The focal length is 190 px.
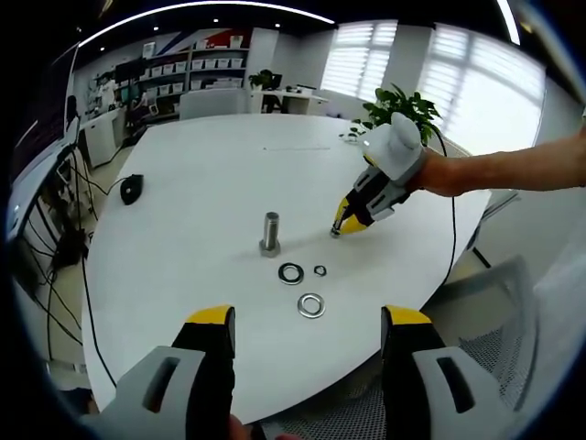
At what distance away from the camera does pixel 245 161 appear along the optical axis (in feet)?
1.62

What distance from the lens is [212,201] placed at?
13.81 inches

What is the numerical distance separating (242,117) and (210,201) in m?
0.75

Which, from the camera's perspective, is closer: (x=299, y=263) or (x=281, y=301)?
(x=281, y=301)

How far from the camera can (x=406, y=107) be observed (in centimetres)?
74.9

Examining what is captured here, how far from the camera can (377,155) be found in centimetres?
20.8

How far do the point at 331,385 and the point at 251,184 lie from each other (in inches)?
15.64

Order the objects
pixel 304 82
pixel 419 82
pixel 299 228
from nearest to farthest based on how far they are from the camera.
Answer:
pixel 299 228 → pixel 419 82 → pixel 304 82

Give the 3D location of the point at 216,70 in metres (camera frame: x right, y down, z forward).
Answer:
(-1.656, -2.992, 2.598)

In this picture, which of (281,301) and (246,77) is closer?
(281,301)

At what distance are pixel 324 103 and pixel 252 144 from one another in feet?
8.94

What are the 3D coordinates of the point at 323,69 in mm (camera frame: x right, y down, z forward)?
(482, -3432, 3265)

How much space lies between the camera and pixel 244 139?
0.62 meters

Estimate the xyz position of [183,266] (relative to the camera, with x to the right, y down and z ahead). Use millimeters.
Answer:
(-170, 60, 237)

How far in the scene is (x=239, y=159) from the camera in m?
0.50

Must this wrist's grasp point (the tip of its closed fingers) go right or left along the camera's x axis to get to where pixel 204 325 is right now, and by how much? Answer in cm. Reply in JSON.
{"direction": "left", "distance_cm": 5.2}

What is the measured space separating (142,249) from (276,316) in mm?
239

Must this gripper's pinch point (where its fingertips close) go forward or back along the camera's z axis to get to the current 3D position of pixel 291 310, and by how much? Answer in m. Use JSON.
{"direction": "forward", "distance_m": 0.112}

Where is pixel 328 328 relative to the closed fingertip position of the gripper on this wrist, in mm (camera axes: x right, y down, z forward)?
(29, 72, 101)

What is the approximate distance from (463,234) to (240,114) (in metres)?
1.17

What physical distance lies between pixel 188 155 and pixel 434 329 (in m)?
0.64

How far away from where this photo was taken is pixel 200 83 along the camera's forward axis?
2587 millimetres

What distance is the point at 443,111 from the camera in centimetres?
190.5

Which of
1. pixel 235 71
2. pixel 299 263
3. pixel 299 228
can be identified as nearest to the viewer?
pixel 299 263

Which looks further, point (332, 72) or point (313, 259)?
point (332, 72)

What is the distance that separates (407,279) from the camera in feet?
0.97

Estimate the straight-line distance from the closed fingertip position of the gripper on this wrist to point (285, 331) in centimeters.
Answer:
11.5
